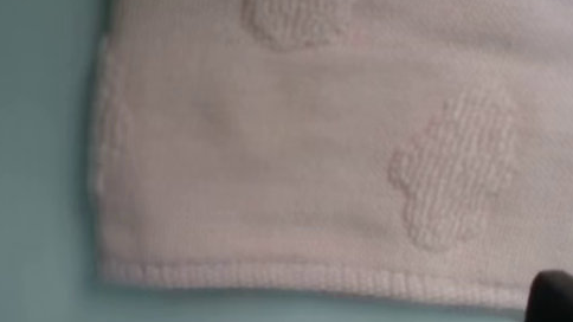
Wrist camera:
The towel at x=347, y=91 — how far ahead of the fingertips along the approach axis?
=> 49 millimetres
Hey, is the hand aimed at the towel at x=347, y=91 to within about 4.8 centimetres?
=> yep
